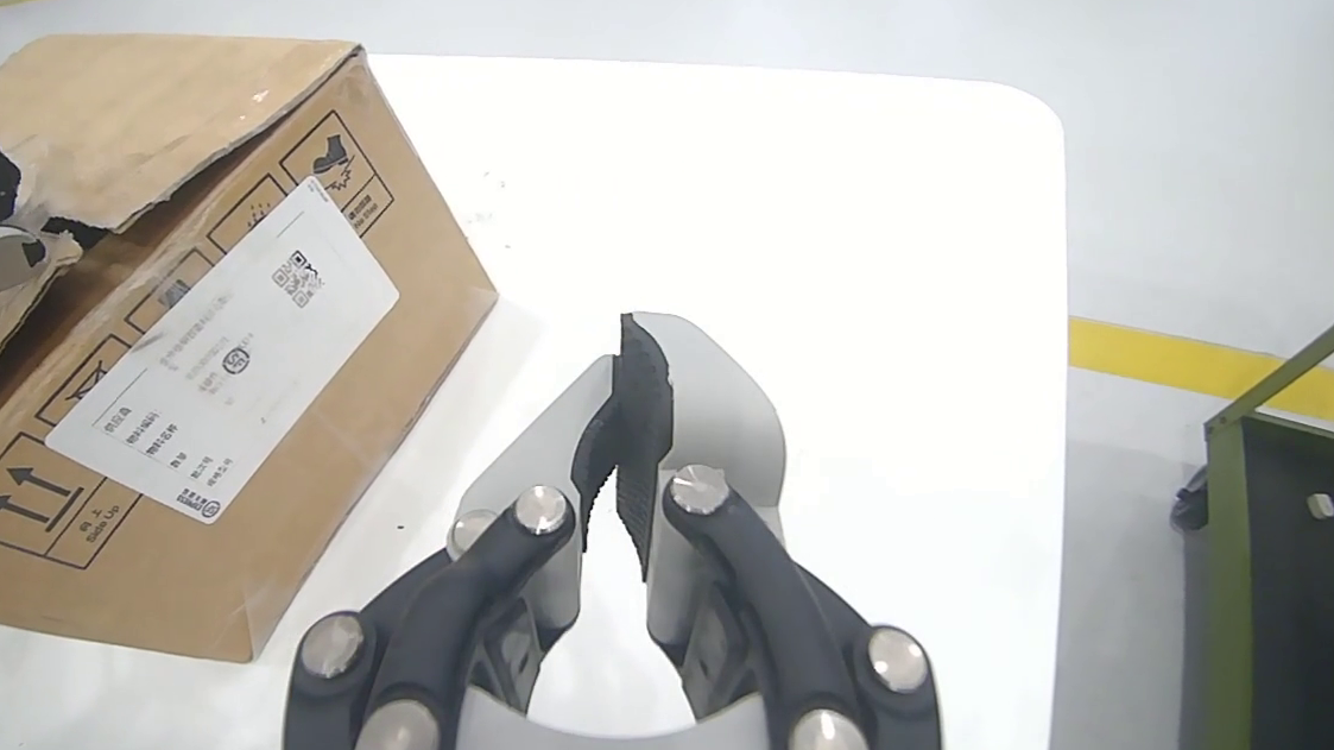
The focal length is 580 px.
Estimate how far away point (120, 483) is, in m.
0.195
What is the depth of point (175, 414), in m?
0.207
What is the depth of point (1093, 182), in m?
1.114
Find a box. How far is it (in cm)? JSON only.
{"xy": [184, 326], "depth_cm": 20.2}
